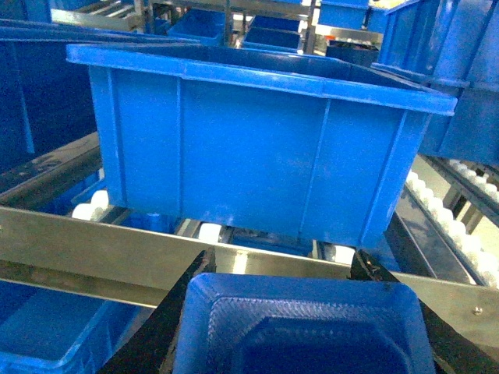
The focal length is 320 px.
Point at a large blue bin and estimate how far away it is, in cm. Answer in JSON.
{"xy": [265, 147], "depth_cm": 29.8}
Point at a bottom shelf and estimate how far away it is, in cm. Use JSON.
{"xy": [77, 248], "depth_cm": 29.7}
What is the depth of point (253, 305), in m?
0.06
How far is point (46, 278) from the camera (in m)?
0.33
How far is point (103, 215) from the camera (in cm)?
33.2
